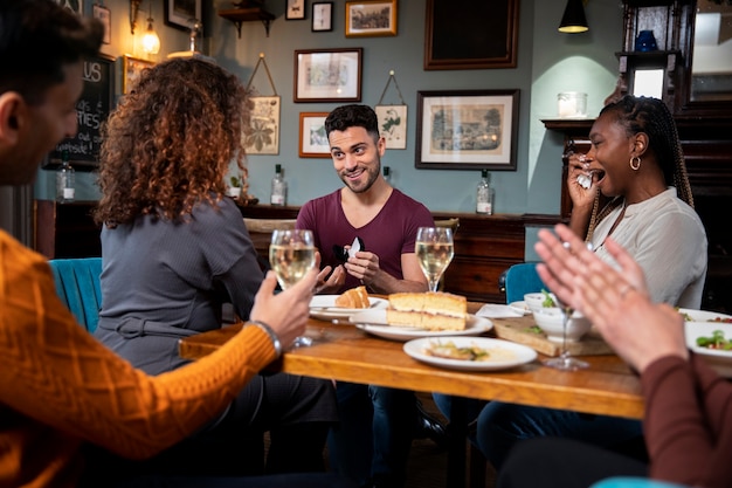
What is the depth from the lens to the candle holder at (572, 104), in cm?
456.6
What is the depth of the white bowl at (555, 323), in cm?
136.5
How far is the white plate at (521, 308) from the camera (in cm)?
183.0
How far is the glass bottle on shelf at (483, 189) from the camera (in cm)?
523.2
